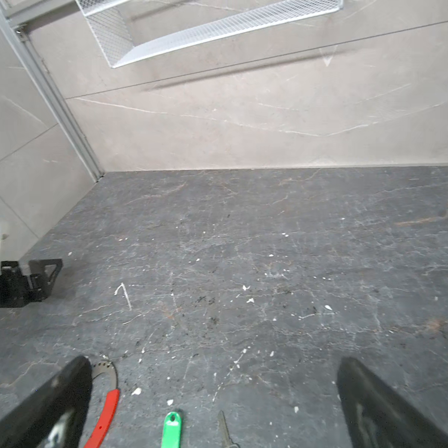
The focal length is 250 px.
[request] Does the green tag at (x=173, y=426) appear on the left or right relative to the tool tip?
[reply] left
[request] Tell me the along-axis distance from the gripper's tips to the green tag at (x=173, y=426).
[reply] 10.4 centimetres
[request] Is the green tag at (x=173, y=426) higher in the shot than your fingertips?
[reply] no
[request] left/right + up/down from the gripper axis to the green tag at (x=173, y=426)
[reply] left by 4.8 centimetres and down by 24.8 centimetres
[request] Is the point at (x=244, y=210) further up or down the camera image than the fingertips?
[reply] up
